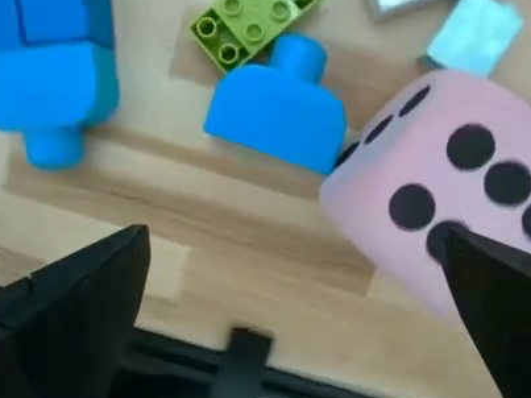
Q: Wedging a spacer between the pink die at (463, 189) and the blue block at (278, 103), should it be placed just right or left of the blue block at (278, 103) in the image?
A: right
Q: In pixel coordinates with the origin at the top-left and y increasing downward, which has the larger y value: the pink die at (463, 189) or the blue block at (278, 103)?
A: the pink die
Q: Rotating the picture 90 degrees counterclockwise, which would sit farther right, the green block at (257, 4) or the blue block at (278, 103)?
A: the blue block
Q: Looking through the wrist camera, on which side of the gripper would you not find the pink die at (463, 189): right or left?
A: left
Q: Sorting the pink die at (463, 189) and the green block at (257, 4) by pixel row counted from the top, smallest first, which ends up first in the list: the green block at (257, 4) or the pink die at (463, 189)?
A: the green block
